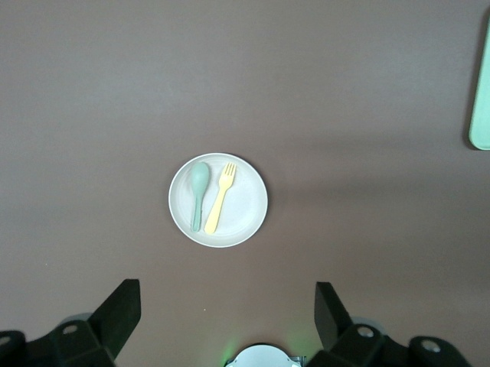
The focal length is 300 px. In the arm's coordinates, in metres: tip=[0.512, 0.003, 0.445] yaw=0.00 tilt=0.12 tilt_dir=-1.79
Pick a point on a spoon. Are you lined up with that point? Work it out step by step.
Spoon: at (199, 192)
Where the gripper would land: (247, 172)
Offset right in the picture ≈ -0.099 m
Offset up in the picture ≈ -0.038 m
Picture right, in the arm's axes = (cos(yaw), sin(yaw)) = (cos(0.00), sin(0.00)) = (1.000, 0.000)
Picture up, in the arm's axes = (-sin(yaw), cos(yaw)) = (0.000, 1.000)
Move = offset right × picture right + offset up × picture up = -0.099 × (1.000, 0.000) + (-0.038) × (0.000, 1.000) = (-0.099, -0.038) m
Goal = tip + move = (0.512, 0.003) + (-0.099, -0.038) = (0.413, -0.035) m
Length of the move = √((-0.099)² + (-0.038)²) = 0.106 m
Lined up (within 0.02 m)? 0.106 ≥ 0.02, so no
